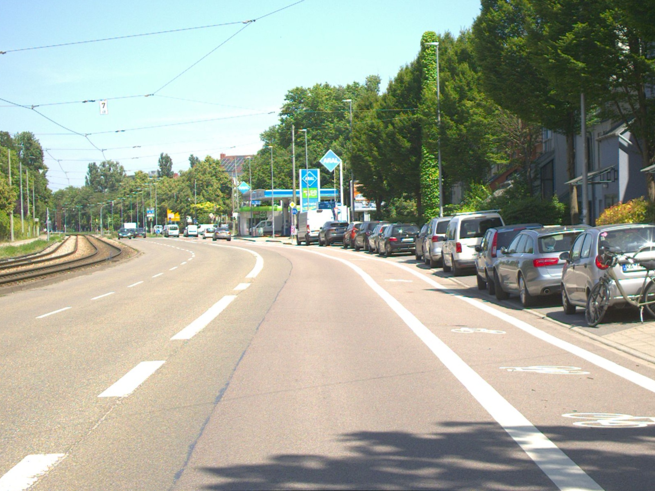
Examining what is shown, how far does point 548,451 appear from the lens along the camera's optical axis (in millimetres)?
9439

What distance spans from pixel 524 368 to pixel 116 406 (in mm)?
5230

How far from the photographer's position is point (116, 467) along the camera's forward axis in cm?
875

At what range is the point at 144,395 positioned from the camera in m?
12.2

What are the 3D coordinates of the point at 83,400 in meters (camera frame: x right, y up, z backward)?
(-2.07, -1.31, -11.94)

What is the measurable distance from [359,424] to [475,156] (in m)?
58.7

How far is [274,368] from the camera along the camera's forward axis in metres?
14.4

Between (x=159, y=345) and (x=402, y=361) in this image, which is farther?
(x=159, y=345)

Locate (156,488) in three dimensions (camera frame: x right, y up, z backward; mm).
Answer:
(-978, -1386, -8065)

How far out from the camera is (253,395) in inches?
478

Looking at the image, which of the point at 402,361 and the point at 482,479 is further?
the point at 402,361

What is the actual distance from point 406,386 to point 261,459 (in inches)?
169

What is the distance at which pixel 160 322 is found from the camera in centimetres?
2141

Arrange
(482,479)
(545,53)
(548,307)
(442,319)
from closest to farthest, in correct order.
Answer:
(482,479), (442,319), (548,307), (545,53)

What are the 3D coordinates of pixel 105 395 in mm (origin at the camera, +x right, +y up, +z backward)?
(-1944, -1304, -12284)

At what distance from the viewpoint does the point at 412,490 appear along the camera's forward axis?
26.3 feet

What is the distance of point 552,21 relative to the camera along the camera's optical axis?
40.4m

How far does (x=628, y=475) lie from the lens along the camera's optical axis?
339 inches

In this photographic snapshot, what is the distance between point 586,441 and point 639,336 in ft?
32.3

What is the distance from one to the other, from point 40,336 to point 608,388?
359 inches

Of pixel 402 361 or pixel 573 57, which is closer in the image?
pixel 402 361

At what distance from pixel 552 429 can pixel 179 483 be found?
11.0ft

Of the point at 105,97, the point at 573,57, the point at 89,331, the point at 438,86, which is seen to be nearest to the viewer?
the point at 89,331
